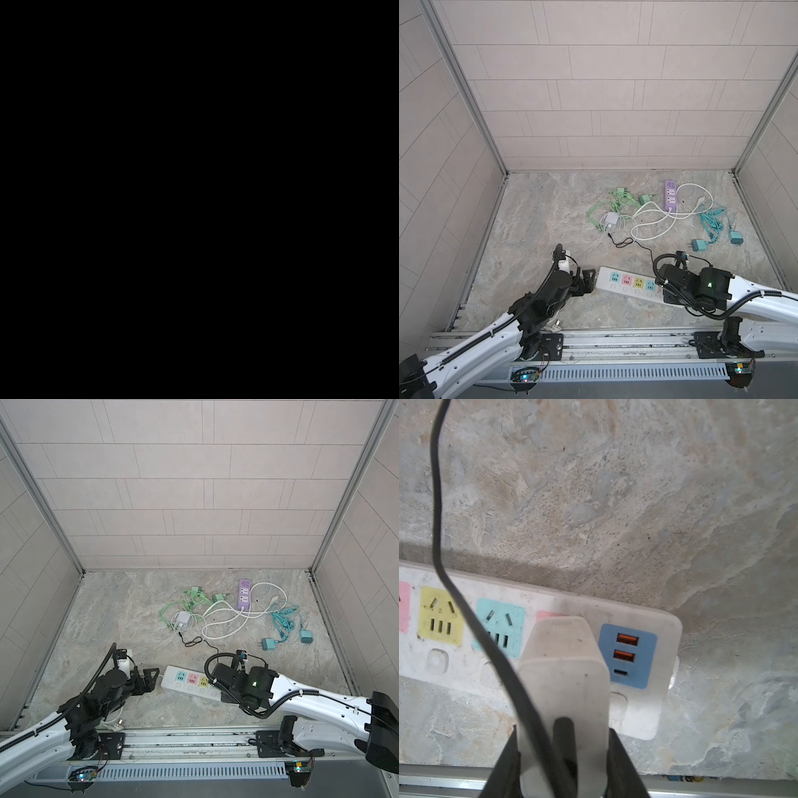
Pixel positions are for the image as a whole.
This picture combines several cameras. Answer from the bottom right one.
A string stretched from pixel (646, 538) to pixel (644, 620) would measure 6.0 cm.
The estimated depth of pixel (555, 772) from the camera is 6.0 cm.
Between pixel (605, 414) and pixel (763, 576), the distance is 14.8 cm.
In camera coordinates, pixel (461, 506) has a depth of 16.6 cm.
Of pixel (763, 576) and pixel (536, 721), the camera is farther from pixel (763, 576).
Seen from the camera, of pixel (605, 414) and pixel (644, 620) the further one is pixel (605, 414).
